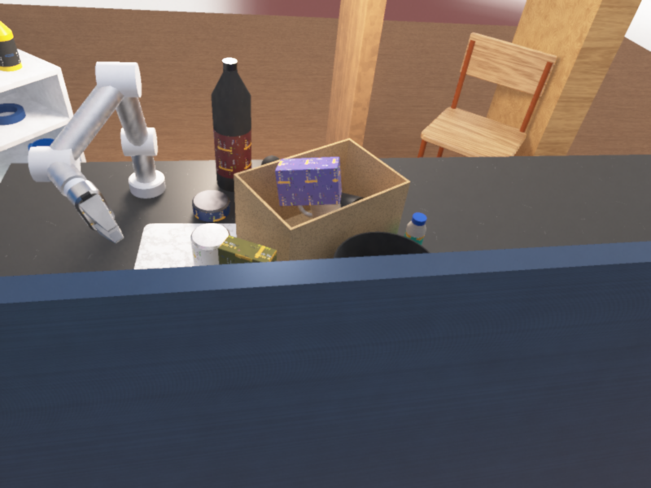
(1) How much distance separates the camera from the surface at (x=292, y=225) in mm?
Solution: 1115
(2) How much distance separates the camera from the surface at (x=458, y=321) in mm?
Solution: 335
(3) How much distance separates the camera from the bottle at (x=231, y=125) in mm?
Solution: 1076
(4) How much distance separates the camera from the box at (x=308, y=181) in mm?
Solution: 937
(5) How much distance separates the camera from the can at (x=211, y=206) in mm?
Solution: 1091
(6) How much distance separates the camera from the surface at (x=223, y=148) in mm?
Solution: 1118
